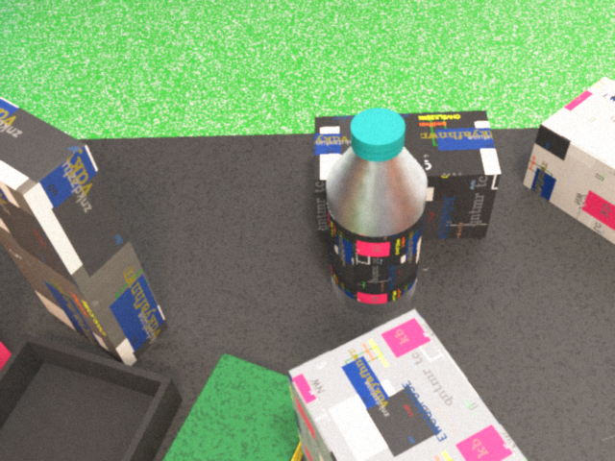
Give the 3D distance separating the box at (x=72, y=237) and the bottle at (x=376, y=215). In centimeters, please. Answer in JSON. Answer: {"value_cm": 16.7}
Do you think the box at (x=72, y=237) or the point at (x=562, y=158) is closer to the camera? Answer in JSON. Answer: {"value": "box at (x=72, y=237)"}
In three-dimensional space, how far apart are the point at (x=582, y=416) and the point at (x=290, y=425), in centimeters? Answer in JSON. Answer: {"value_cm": 18.1}
